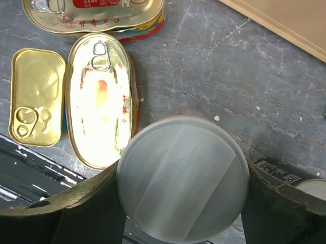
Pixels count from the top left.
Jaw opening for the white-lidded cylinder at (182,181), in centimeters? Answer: Roughly 6.6 centimeters.
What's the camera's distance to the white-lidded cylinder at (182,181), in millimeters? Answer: Roughly 112 millimeters.
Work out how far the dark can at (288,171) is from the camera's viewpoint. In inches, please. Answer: Roughly 9.0 inches.
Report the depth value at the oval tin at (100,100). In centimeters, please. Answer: Roughly 24.6 centimeters.
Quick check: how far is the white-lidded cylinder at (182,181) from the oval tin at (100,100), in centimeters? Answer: Roughly 17.4 centimeters.
